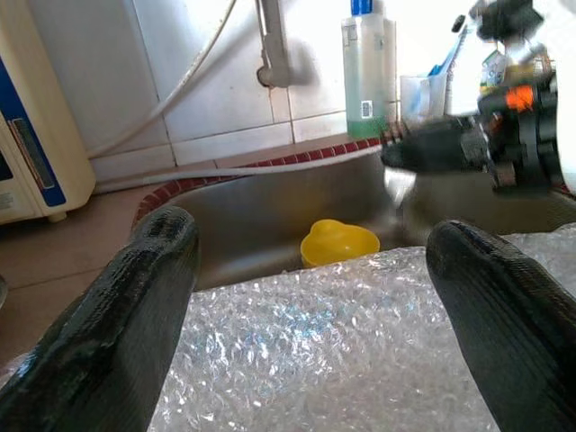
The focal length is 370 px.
sensor-to-pixel x=310, y=13 distance (centimeters): 52.8
pixel x=332, y=128 depth beyond pixel x=89, y=175 (centimeters): 17.9
lens-to-pixel x=84, y=139 distance (centimeters): 49.8
